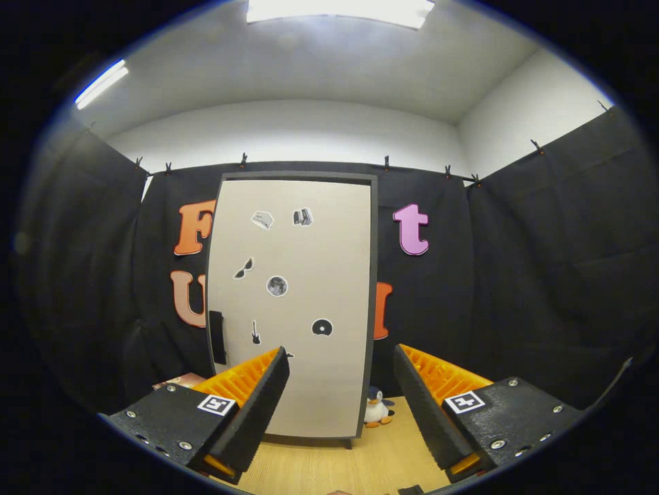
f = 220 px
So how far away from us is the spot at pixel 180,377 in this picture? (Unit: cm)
62.0

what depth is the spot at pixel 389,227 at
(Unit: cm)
102.4

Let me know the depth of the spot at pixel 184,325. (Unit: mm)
898

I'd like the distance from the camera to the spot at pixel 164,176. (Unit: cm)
108.1

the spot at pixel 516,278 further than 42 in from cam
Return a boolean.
False

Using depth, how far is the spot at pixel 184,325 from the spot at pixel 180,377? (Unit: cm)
34.1

